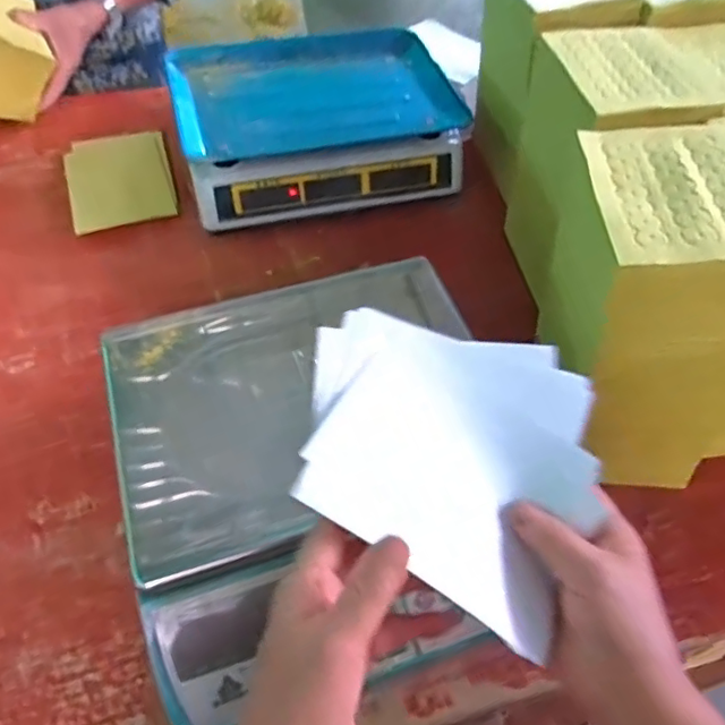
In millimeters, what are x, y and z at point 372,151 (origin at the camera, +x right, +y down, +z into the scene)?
(11, -242, 731)

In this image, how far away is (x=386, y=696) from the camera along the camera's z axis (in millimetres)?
455

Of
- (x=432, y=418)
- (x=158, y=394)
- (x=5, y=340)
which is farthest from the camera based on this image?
(x=5, y=340)

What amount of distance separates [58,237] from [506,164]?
0.527 meters

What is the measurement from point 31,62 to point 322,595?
2.586 feet

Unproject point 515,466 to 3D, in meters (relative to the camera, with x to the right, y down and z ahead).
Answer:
(0.093, 0.063, 0.384)

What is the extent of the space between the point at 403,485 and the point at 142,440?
0.698 feet

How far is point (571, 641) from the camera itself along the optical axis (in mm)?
335

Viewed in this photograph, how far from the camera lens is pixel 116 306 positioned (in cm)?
68.4

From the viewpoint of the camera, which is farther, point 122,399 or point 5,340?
point 5,340

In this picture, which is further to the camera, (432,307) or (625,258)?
(432,307)

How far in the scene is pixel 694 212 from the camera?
43.5 cm

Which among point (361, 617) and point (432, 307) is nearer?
point (361, 617)

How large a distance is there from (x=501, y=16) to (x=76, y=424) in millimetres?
619

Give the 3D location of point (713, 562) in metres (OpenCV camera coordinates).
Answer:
(0.289, 0.165, 0.522)

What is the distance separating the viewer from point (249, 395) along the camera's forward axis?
496mm

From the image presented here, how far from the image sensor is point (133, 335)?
51.9 centimetres

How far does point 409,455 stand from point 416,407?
3.1 cm

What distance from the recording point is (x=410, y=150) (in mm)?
734

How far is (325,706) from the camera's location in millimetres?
276

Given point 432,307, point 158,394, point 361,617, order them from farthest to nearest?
1. point 432,307
2. point 158,394
3. point 361,617

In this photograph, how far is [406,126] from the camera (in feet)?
2.413

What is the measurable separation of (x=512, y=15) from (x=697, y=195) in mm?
352
